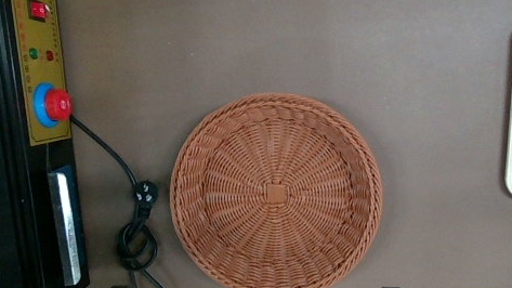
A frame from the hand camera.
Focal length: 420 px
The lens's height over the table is 0.618 metres.
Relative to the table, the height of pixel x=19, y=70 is 0.110 metres.
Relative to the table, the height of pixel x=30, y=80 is 0.095 metres.
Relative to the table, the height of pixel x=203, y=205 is 0.016 metres.
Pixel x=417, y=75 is 0.000 metres above the table.
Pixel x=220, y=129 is 0.036 metres above the table.
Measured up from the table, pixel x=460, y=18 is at 0.000 metres.
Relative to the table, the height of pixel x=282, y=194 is 0.015 metres.
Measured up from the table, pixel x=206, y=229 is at 0.022 metres.
